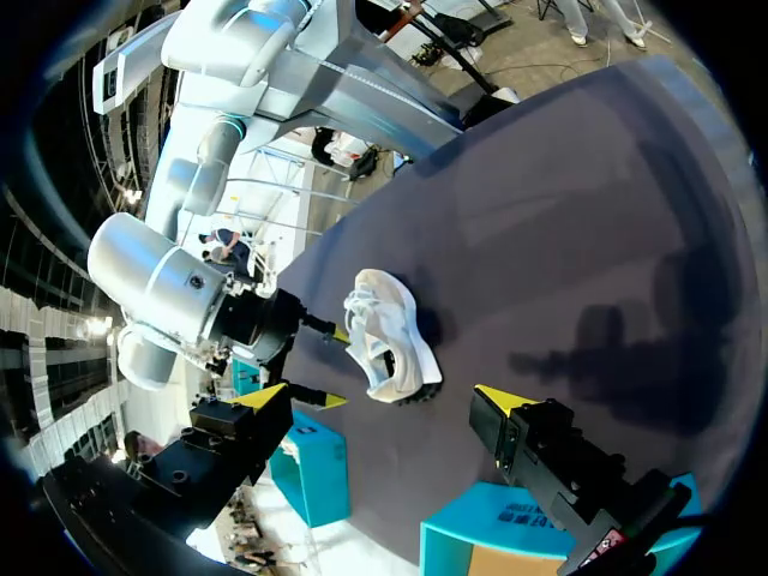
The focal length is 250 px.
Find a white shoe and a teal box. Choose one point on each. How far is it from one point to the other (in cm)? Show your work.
White shoe: pixel (388, 347), depth: about 41.0 cm
Teal box: pixel (313, 485), depth: about 51.4 cm
Offset across the image: about 46.1 cm
Depth offset = 51.4 - 41.0 = 10.4 cm
Distance = sqrt(offset across the image^2 + depth offset^2) = sqrt(46.1^2 + 10.4^2) = 47.3 cm
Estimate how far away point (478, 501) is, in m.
0.253
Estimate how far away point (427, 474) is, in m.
0.392
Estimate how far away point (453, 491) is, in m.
0.340
